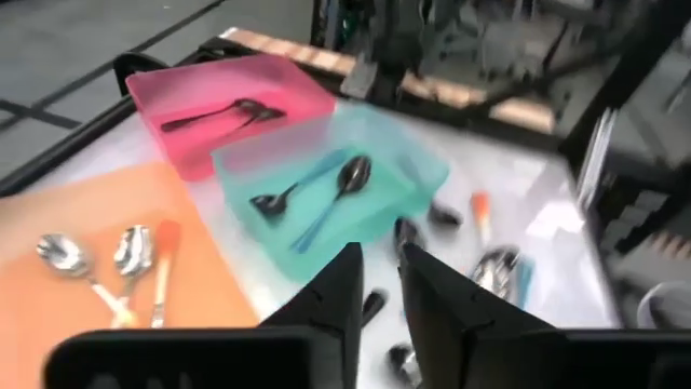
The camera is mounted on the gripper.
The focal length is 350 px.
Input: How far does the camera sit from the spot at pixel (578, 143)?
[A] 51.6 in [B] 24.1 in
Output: B
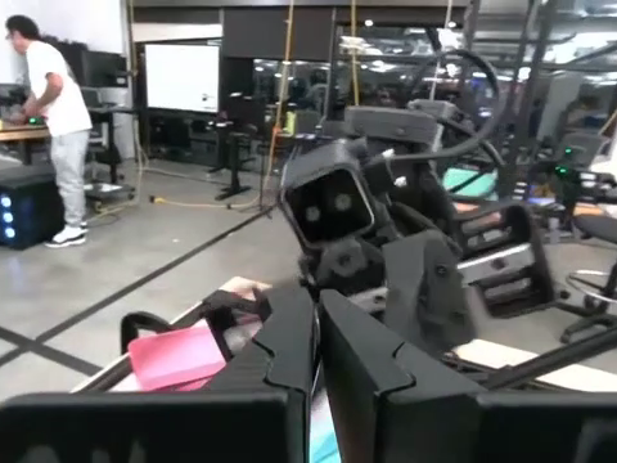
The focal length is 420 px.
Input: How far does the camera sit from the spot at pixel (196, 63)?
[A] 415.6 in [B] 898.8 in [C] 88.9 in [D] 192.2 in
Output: D
